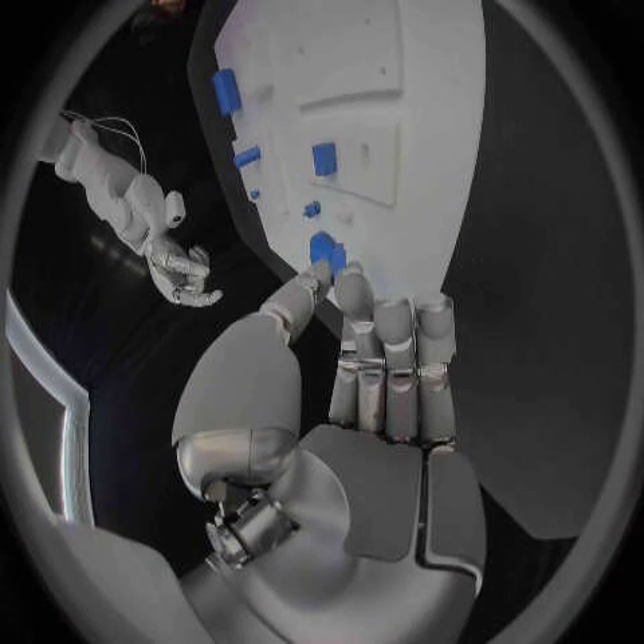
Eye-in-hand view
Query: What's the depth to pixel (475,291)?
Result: 12 cm
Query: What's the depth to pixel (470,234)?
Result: 10 cm
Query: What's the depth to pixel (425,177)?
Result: 10 cm
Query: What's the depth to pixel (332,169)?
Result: 14 cm
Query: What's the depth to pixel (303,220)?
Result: 24 cm
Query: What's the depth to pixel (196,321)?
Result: 88 cm
